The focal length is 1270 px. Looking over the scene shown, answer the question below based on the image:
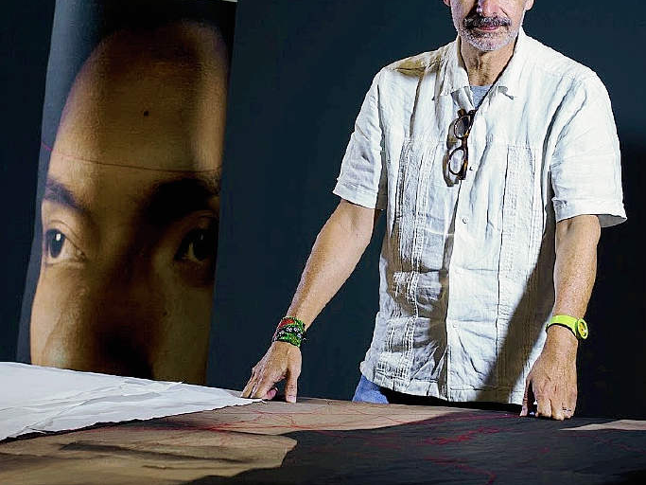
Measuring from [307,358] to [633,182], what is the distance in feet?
3.32

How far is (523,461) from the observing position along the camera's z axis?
1.49m

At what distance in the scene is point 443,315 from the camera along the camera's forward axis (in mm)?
2254

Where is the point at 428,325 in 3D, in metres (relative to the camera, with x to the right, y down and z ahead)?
(0.19, 0.15, 2.27)

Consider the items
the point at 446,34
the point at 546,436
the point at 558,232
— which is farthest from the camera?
the point at 446,34

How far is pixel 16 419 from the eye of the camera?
165 centimetres

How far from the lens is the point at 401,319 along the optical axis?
231 cm

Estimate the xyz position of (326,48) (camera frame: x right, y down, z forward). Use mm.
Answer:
(11, -539, 3515)

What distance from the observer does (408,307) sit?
2.30 meters

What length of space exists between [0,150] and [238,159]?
3.00ft

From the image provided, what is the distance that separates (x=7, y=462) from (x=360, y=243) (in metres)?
1.09

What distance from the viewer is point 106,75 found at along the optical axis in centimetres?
276

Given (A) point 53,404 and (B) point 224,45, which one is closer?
(A) point 53,404

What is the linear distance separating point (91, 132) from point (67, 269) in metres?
0.32

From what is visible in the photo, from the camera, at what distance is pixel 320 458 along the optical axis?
1477 mm

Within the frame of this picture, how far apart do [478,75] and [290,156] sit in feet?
4.39

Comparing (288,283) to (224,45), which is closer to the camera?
(224,45)

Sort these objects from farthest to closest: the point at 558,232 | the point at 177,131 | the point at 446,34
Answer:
the point at 446,34 → the point at 177,131 → the point at 558,232

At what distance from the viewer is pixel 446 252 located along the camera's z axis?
2.26 m

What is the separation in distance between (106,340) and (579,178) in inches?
46.8

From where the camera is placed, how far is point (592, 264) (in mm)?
2090

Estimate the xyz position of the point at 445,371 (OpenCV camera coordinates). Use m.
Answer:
(0.21, 0.23, 2.23)

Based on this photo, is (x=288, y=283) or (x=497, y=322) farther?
(x=288, y=283)
